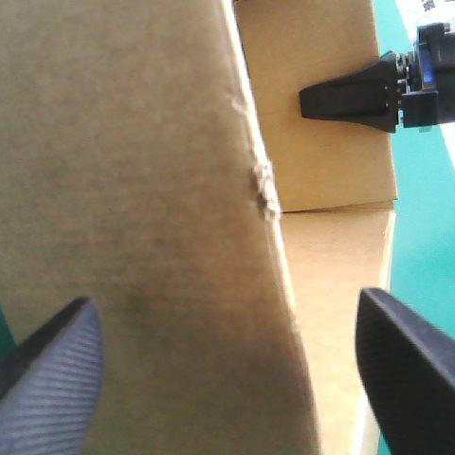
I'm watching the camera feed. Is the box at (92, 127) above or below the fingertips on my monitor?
above

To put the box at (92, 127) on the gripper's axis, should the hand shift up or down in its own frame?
up

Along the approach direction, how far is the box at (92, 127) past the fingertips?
roughly 1.4 centimetres

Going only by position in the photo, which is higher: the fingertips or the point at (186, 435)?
the fingertips

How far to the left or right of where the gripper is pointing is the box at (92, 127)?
3.3 centimetres to the left

